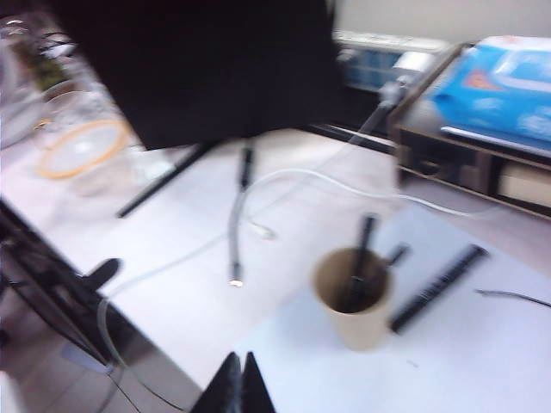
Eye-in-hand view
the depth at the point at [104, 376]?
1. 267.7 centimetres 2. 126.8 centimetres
2.
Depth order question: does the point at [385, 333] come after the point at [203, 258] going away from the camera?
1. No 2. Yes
1.
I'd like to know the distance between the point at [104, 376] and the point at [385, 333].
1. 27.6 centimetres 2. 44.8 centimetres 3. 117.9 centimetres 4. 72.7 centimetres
3.
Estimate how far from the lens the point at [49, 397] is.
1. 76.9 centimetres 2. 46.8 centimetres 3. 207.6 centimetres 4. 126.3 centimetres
4.
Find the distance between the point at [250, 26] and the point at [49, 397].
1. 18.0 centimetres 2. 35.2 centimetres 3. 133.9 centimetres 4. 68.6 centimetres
3.
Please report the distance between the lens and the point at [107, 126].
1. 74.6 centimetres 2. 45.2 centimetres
1.
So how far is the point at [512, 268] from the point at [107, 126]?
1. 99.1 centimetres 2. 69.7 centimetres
2.
